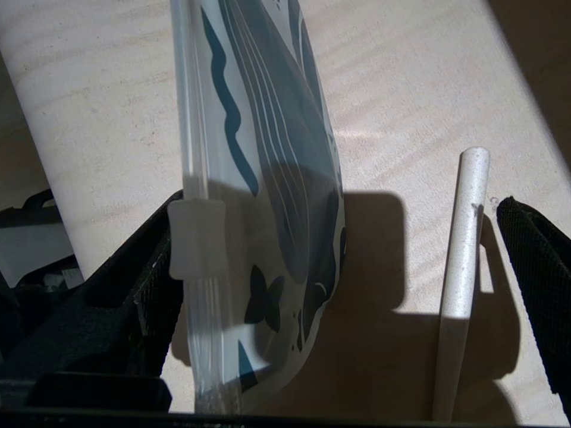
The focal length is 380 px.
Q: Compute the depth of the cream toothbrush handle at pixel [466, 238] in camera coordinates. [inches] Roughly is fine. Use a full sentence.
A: The distance between the lens and the cream toothbrush handle at pixel [466, 238] is 6 in.
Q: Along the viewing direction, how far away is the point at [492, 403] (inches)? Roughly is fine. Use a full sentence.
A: In this image, the depth of the point at [492, 403] is roughly 5 in.
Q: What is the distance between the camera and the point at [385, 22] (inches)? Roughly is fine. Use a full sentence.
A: Along the camera's viewing axis, the point at [385, 22] is 6 in out.
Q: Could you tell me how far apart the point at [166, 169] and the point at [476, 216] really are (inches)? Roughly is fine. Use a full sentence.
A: In the real scene, the point at [166, 169] and the point at [476, 216] are separated by 5 in, point to point.
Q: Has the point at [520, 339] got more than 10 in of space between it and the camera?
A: No
